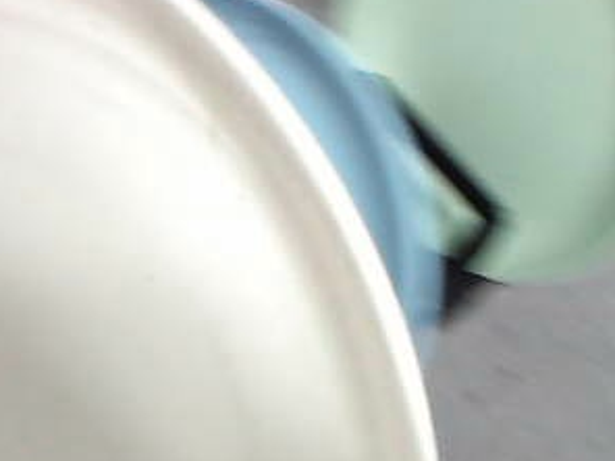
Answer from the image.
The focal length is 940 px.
the yellow plate at pixel (25,341) range from camera (centimetres): 16.1
pixel (318,109) range from camera (centimetres): 36.9
pixel (316,260) range from camera (centimetres): 14.5
pixel (138,202) range from camera (centimetres): 15.3
pixel (296,221) range from camera (centimetres): 14.5
pixel (607,374) range from camera (centimetres): 48.8
distance pixel (138,202) to the yellow plate at pixel (25,341) (centimetres): 3.1
